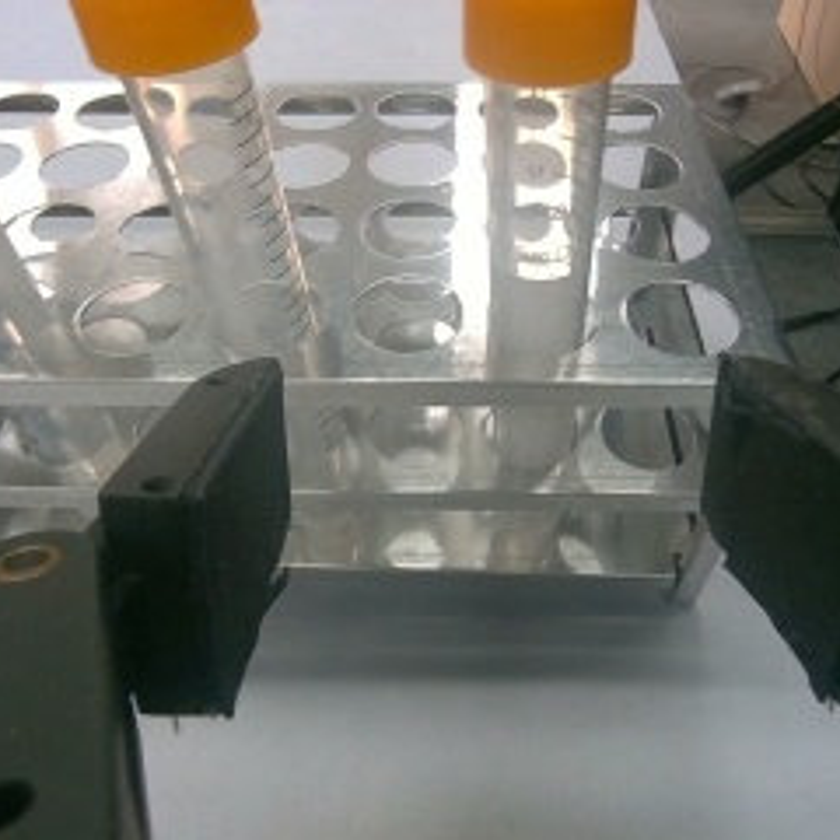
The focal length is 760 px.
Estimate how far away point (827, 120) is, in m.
1.276
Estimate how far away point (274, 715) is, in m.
0.160
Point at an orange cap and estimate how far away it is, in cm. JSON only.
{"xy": [540, 43], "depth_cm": 8.8}
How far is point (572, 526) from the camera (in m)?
0.167
